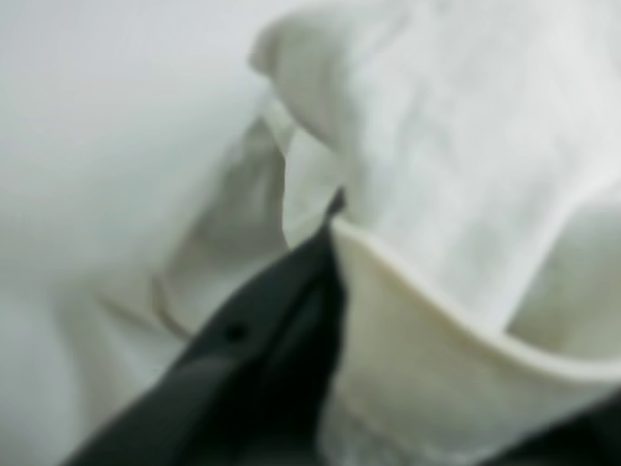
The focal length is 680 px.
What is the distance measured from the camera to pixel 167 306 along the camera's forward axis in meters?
0.358

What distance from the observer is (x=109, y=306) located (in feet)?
1.199

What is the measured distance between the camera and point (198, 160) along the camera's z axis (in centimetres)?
39.4

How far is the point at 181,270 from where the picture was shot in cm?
36.7

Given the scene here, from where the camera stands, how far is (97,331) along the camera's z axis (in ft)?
1.186

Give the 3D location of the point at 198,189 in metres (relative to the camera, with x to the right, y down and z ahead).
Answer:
(-0.059, -0.024, 0.385)

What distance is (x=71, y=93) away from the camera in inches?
16.88

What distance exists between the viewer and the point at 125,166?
400 millimetres

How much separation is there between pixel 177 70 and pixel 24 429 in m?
0.216

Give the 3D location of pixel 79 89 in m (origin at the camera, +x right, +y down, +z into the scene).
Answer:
(-0.134, -0.084, 0.428)

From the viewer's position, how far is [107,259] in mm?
378

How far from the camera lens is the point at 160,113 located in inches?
16.21

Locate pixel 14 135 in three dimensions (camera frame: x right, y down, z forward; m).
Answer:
(-0.169, -0.056, 0.422)
